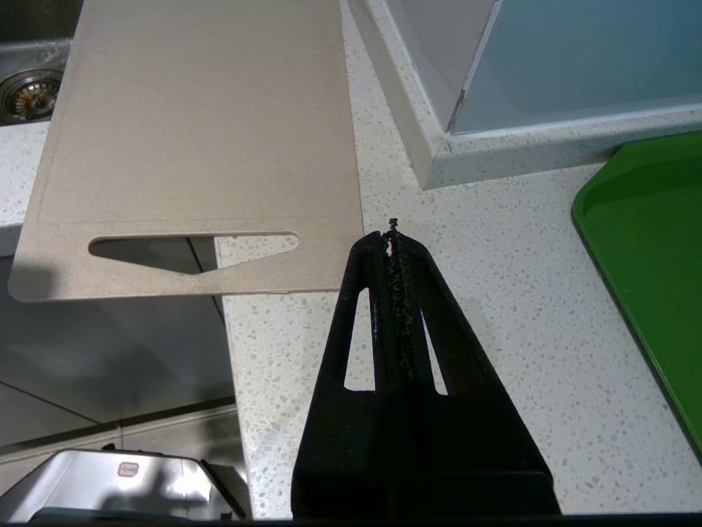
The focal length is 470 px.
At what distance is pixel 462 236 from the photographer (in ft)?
1.20

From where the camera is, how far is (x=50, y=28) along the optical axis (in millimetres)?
700

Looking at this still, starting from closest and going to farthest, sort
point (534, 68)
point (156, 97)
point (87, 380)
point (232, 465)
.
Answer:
point (534, 68) < point (156, 97) < point (87, 380) < point (232, 465)

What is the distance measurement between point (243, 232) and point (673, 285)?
324 millimetres

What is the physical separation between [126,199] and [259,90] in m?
0.16

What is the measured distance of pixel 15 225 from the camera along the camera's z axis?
0.34 metres

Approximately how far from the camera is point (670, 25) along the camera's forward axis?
1.045 ft

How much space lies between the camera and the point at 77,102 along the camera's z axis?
40.1 cm

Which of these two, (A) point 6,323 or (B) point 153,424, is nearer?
(A) point 6,323

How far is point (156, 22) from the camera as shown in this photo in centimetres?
47.1

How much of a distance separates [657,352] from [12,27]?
903mm

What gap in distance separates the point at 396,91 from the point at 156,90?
21.3cm

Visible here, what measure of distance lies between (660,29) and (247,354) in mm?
352

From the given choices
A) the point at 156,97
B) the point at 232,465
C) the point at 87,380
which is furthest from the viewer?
the point at 232,465

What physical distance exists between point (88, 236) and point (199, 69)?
0.638 ft

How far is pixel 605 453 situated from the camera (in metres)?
0.29

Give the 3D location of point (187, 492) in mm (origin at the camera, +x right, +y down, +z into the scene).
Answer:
(-272, 381, 773)

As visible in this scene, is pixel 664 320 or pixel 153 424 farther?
pixel 153 424

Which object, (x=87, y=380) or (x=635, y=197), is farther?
(x=87, y=380)

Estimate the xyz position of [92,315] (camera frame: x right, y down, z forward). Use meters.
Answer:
(-0.285, 0.058, 0.511)

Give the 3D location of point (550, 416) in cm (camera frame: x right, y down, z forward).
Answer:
(12.7, 9.8, 30.1)

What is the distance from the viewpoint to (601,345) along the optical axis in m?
0.33

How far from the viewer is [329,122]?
1.355ft
